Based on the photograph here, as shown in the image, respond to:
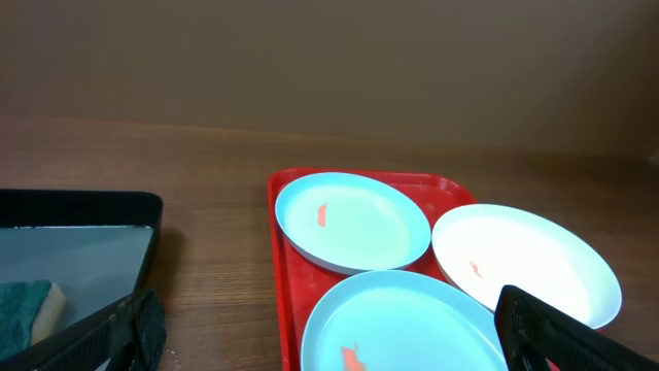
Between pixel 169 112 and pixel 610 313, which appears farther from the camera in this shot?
pixel 169 112

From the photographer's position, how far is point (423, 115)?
0.66 m

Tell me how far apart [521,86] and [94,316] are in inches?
30.16

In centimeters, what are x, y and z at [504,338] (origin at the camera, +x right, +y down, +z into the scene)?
(4.8, 4.2, 9.1)

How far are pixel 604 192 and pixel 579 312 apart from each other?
432mm

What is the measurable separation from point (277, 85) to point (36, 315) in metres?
0.45

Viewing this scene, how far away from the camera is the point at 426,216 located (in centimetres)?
45.1

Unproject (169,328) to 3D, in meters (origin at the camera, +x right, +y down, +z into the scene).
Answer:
(-0.128, 0.113, 0.264)

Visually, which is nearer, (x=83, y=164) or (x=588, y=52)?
(x=83, y=164)

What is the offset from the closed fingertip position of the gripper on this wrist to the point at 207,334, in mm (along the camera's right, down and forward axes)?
(-97, 84, 170)

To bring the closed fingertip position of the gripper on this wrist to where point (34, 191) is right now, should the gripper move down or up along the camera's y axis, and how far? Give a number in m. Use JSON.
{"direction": "up", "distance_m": 0.029}

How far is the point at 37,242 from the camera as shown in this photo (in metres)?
0.31

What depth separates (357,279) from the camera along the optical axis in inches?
12.24

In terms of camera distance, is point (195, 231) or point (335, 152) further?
point (335, 152)

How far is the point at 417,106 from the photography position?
2.118 feet

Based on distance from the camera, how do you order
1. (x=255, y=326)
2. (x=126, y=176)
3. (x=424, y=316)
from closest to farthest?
(x=255, y=326) → (x=424, y=316) → (x=126, y=176)

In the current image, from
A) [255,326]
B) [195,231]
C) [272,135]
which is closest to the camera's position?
[255,326]

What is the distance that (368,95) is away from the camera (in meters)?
0.62

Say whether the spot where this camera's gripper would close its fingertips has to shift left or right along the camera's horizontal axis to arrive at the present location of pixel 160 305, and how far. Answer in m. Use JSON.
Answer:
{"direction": "left", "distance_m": 0.048}

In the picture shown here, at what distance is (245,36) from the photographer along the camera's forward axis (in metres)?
0.53

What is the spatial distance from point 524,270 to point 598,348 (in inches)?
14.72

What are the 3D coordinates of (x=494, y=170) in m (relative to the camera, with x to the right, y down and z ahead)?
(0.314, -0.031, 0.633)

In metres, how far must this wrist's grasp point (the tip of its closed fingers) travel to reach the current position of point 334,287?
0.21

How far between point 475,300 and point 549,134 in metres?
0.60

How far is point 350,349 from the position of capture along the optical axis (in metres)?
0.27

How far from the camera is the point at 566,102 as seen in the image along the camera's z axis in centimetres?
70.0

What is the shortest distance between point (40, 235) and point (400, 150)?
53.1 centimetres
